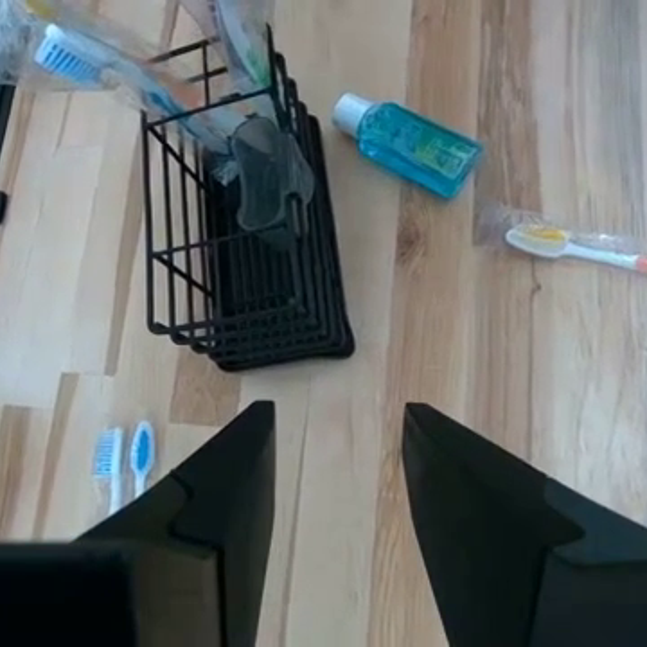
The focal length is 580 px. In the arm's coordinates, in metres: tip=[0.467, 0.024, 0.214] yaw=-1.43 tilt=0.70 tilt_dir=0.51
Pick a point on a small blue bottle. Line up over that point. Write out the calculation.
Small blue bottle: pixel (410, 144)
Going straight down, the gripper lands at: (426, 471)
Gap right in the picture ≈ 0.005 m (as if seen from straight overhead; perspective puts the point's pixel left of the landing spot)
Gap up in the picture ≈ 0.183 m
Picture right, in the arm's axes = (cos(yaw), sin(yaw)) = (cos(-1.43), sin(-1.43)) = (0.140, -0.990)
Picture up, in the arm's axes = (-sin(yaw), cos(yaw)) = (0.990, 0.140)
Move = gap right * picture right + gap up * picture up = 0.005 * (0.140, -0.990) + 0.183 * (0.990, 0.140) = (0.182, 0.021) m
Target = tip + move = (0.467, 0.024) + (0.182, 0.021) = (0.649, 0.045) m
Length of the move = sqrt(0.182^2 + 0.021^2) = 0.183 m
Already lined up (within 0.02 m)? 0.183 >= 0.02, so no
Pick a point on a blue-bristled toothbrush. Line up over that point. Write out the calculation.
Blue-bristled toothbrush: pixel (142, 457)
Going straight down, the gripper lands at: (426, 471)
Gap right in the picture ≈ -0.167 m
Gap up in the picture ≈ 0.010 m
Picture right, in the arm's axes = (cos(yaw), sin(yaw)) = (cos(-1.43), sin(-1.43)) = (0.140, -0.990)
Picture up, in the arm's axes = (-sin(yaw), cos(yaw)) = (0.990, 0.140)
Move = gap right * picture right + gap up * picture up = -0.167 * (0.140, -0.990) + 0.010 * (0.990, 0.140) = (-0.013, 0.167) m
Target = tip + move = (0.467, 0.024) + (-0.013, 0.167) = (0.454, 0.191) m
Length of the move = sqrt((-0.013)^2 + 0.167^2) = 0.168 m
Already lined up (within 0.02 m)? 0.168 >= 0.02, so no
